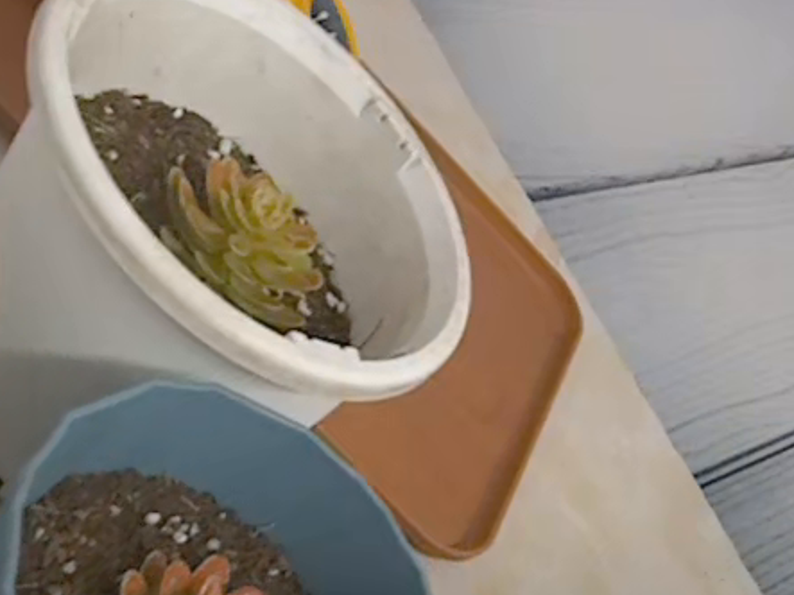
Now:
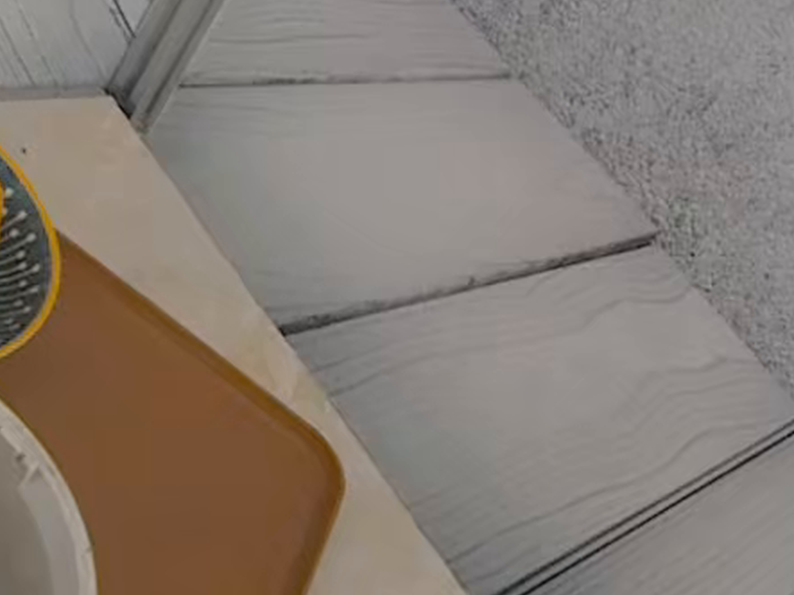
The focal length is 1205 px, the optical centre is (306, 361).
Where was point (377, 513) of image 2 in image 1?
[606, 365]
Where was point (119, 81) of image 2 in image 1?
out of view
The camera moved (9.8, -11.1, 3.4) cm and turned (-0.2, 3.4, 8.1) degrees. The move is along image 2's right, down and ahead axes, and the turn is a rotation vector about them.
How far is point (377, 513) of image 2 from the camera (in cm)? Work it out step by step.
Match in image 1: (606, 365)
Lens distortion: small, but non-square pixels can throw off triangulation
Depth by eye ≈ 74.1 cm
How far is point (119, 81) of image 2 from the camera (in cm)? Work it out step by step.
Match in image 1: out of view, so can't triangulate
Depth by eye ≈ 85.1 cm
